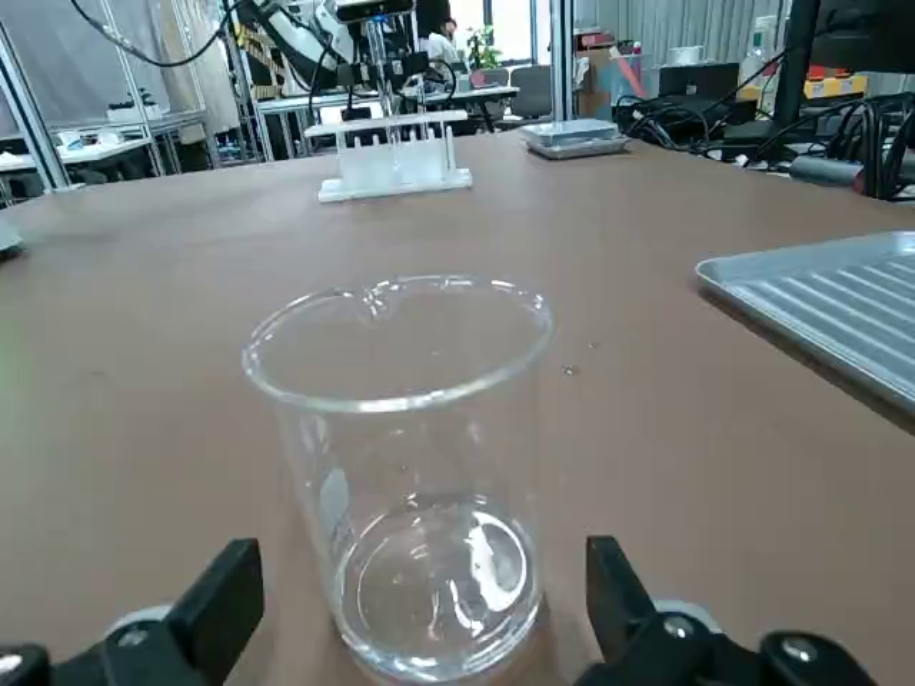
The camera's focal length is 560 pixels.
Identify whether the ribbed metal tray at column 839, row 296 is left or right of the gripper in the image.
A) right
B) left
A

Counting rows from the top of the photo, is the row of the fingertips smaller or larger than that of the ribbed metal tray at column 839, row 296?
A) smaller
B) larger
B

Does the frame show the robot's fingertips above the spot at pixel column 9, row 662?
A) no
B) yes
B

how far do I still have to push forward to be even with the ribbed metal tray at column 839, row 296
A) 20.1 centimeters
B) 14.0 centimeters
A

